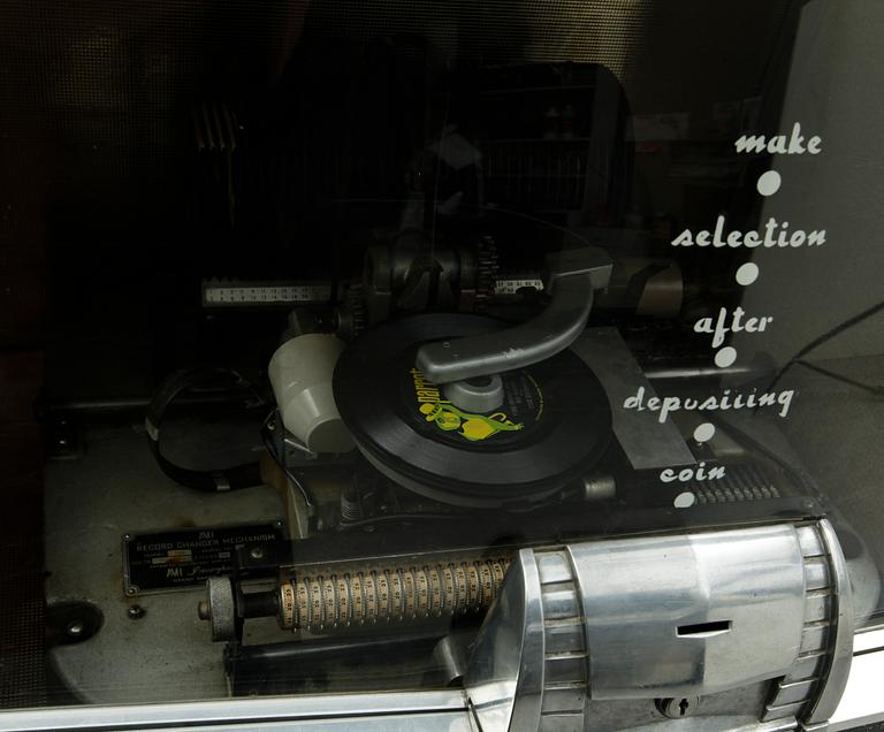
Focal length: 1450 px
Need to know how long the metal nameplate at x=188, y=555 is before moving on. Round it. Spell it out.
Answer:
Eleven centimetres.
Determine the length of the vinyl record at x=460, y=439. Round it. Spell it out.
Answer:
Seventeen centimetres.
Tell me how far into the scene the vinyl record at x=460, y=439 sits, measured from the camera. Round it. Spell it out.
Answer:
Eighty-eight centimetres.
